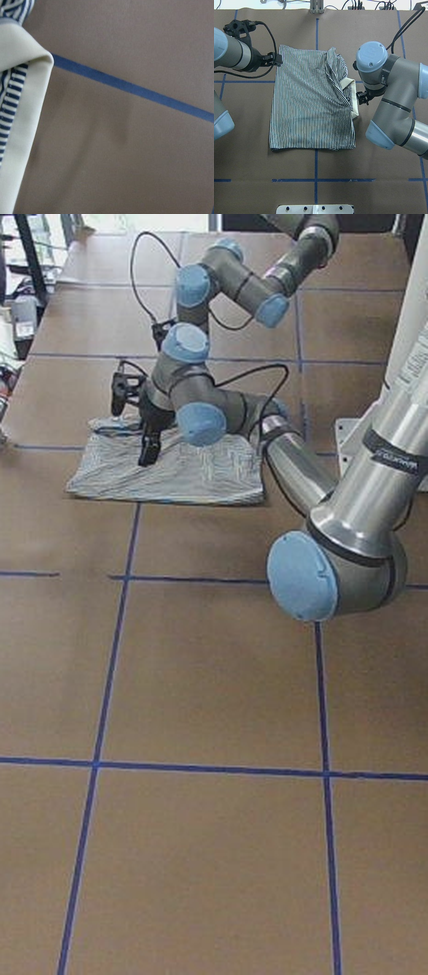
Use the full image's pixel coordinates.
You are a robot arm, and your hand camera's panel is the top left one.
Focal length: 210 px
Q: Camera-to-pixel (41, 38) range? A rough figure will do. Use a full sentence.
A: The distance between the lens and pixel (41, 38) is 0.18 meters.
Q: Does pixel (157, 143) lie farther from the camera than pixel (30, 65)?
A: yes
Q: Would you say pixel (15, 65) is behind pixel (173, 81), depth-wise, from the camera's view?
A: no
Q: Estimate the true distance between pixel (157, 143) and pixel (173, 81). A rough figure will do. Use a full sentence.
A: In the real scene, pixel (157, 143) and pixel (173, 81) are separated by 0.07 meters, point to point.
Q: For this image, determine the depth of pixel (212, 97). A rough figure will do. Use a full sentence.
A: The camera's distance to pixel (212, 97) comes out to 0.25 meters.
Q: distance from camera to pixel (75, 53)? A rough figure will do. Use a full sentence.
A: The photo places pixel (75, 53) at a depth of 0.19 meters.
